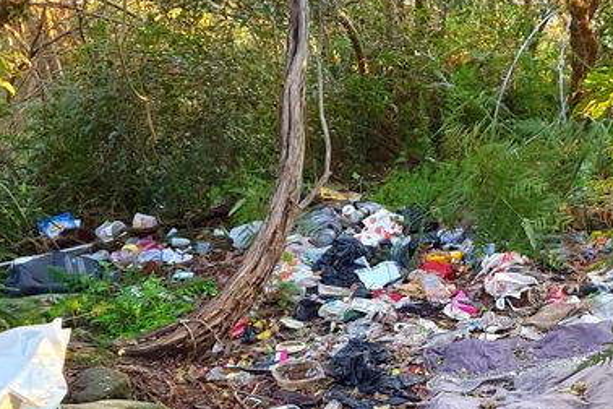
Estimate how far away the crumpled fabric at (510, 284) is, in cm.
446.9
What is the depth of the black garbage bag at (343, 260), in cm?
494.5
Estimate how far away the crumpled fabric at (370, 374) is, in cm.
378.6
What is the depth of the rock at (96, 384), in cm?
327.5
